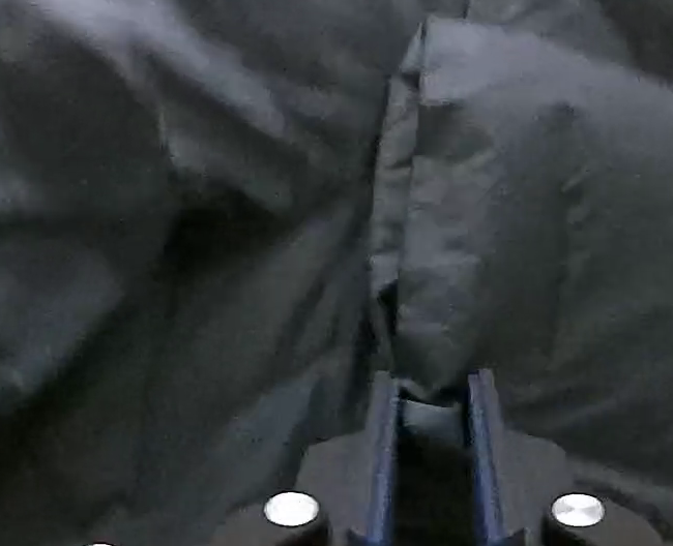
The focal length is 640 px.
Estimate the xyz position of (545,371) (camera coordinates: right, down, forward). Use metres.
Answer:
(0.042, 0.021, 0.124)

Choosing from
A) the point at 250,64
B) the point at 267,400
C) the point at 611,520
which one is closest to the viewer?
the point at 611,520

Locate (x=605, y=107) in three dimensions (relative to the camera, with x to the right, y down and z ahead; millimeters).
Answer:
(65, -41, 141)

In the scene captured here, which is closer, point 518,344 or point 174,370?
point 518,344

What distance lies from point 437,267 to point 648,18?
0.165 meters

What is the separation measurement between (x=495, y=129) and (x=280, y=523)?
10.2cm

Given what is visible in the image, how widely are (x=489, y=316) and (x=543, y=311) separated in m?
0.012

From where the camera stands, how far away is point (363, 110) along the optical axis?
0.184 m

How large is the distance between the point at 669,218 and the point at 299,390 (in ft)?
0.314

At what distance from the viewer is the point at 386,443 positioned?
0.103 m

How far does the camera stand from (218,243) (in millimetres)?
163

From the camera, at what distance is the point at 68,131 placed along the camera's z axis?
15.4 cm

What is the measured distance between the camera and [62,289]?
148 millimetres

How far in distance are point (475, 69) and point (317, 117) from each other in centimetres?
4.9

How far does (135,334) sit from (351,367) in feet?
0.180

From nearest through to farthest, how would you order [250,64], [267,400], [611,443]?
[611,443] < [267,400] < [250,64]

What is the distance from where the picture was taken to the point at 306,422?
5.70 inches

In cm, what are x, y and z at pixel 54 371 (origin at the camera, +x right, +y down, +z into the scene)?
(-7.0, 2.5, 14.5)

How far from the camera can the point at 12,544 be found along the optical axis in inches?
5.16

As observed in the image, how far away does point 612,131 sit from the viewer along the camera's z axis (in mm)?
138

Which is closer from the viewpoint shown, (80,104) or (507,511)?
(507,511)

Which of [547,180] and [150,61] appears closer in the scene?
[547,180]

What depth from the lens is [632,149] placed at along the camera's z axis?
13.7 centimetres
